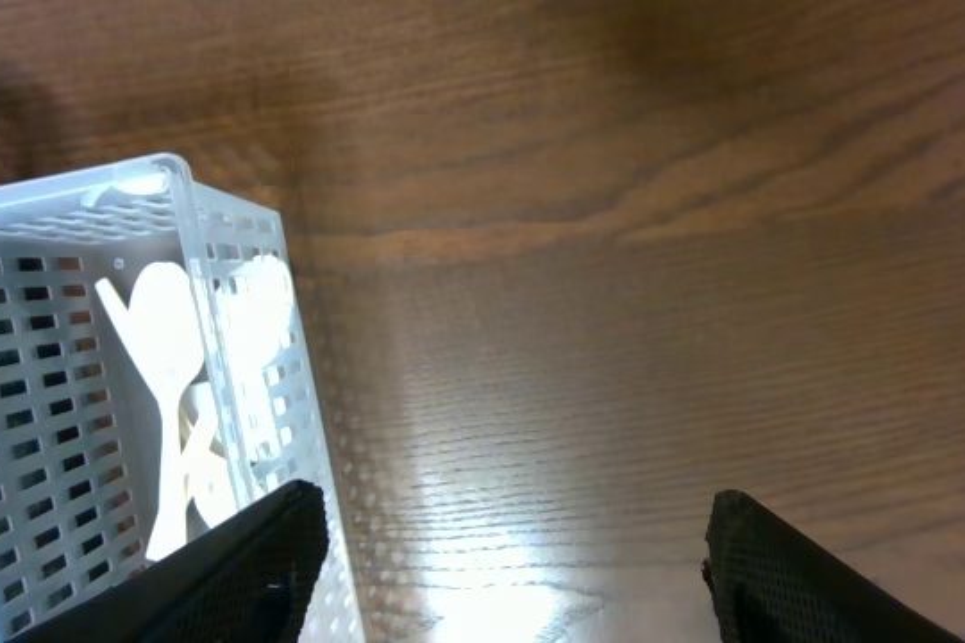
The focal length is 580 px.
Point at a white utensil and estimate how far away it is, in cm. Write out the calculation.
Location: (158, 331)
Endpoints: (141, 274), (185, 511)
Size in pixels = sqrt((185 - 141)^2 + (511 - 274)^2) = 241 px
Physical size: about 11.9 cm
Distance = focal length * physical size / size in pixels = 580 * 11.9 / 241 = 28.6 cm
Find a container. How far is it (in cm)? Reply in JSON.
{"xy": [50, 409], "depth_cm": 26.7}
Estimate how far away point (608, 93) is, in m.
0.27
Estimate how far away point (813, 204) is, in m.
0.27
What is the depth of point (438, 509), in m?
0.29
